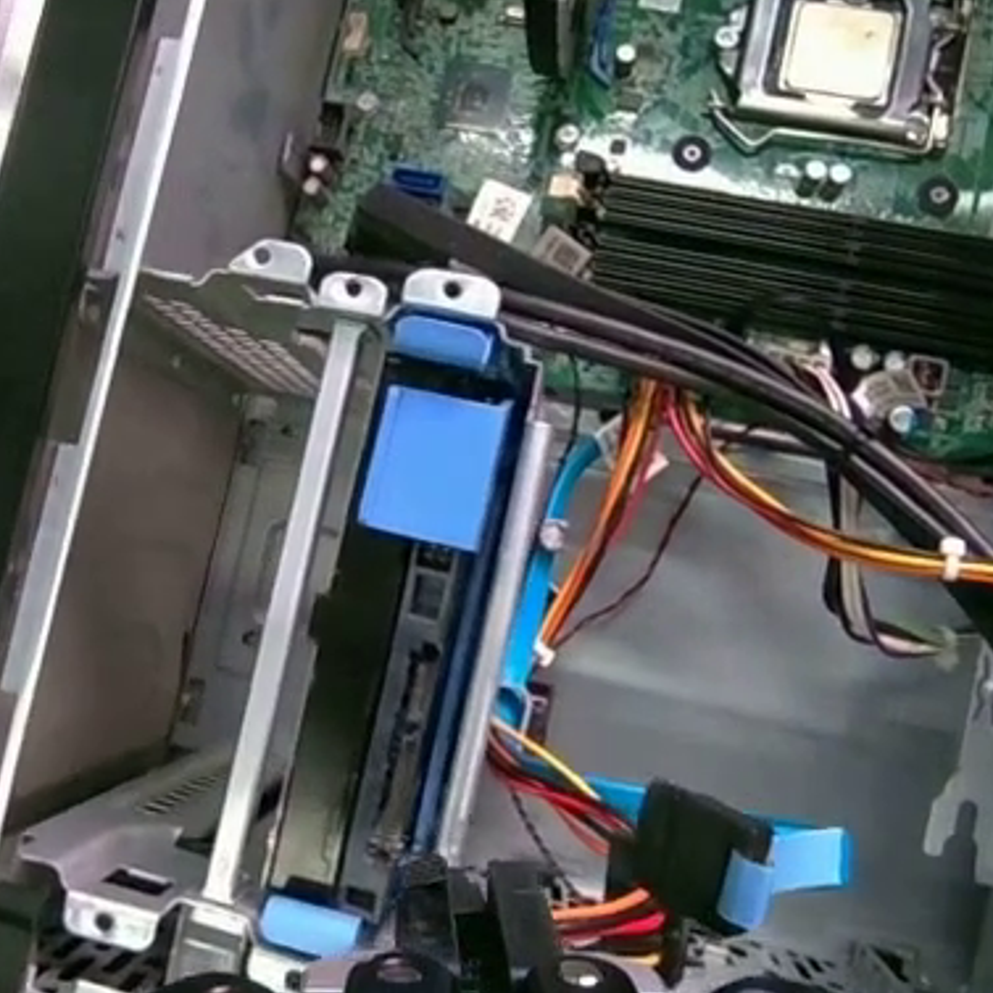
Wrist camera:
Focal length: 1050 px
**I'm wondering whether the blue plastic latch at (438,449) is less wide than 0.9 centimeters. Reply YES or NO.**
NO.

